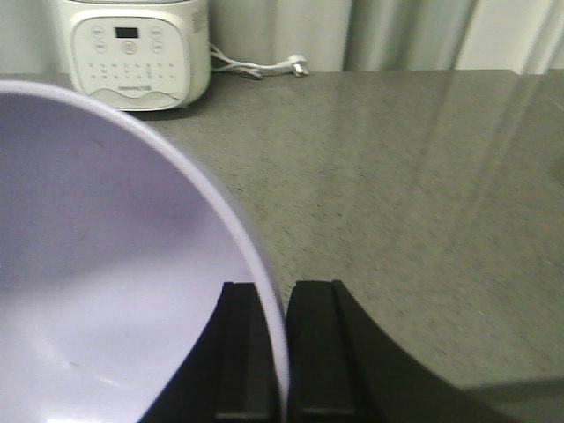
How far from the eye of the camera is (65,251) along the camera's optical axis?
0.147 m

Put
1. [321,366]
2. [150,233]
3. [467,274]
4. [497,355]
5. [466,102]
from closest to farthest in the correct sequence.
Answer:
[321,366] → [150,233] → [497,355] → [467,274] → [466,102]

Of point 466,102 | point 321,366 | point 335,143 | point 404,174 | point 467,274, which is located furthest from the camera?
point 466,102

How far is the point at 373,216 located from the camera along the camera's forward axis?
0.512 meters

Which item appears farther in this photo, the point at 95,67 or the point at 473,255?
the point at 95,67

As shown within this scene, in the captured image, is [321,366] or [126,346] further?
[126,346]

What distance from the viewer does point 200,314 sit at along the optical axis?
14.3 centimetres

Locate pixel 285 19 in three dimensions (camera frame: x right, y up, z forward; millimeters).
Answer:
(4, 315, 781)

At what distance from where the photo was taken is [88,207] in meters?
0.139

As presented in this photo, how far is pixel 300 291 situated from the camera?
107mm

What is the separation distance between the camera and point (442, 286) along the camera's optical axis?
1.421 ft

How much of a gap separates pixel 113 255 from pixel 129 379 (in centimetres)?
4.3

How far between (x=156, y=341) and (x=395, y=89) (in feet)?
2.391

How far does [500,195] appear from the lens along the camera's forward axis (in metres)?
0.557

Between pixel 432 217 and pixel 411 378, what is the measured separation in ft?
1.538

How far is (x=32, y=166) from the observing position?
12.8cm

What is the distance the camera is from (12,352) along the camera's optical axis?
14.6 centimetres

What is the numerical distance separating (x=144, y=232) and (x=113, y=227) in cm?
1.1

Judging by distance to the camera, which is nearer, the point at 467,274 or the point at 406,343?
the point at 406,343

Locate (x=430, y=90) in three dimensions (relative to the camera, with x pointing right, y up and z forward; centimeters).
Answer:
(26.6, 19.3, 79.5)

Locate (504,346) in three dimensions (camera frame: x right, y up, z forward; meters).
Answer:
(0.192, -0.130, 0.384)

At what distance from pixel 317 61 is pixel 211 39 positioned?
199mm

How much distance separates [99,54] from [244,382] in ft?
1.989
